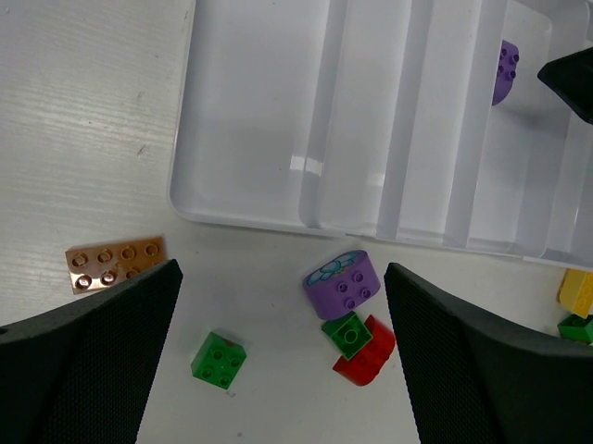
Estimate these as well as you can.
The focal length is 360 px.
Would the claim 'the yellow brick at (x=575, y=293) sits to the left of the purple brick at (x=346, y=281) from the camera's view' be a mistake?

yes

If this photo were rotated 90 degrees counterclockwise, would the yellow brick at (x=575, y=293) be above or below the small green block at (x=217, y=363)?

above

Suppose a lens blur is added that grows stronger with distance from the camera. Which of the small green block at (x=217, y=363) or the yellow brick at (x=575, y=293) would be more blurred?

the yellow brick

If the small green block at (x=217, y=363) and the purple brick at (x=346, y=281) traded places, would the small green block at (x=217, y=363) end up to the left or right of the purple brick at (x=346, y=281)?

right

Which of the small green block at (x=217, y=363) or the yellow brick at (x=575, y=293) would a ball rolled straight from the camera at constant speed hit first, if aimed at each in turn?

the small green block

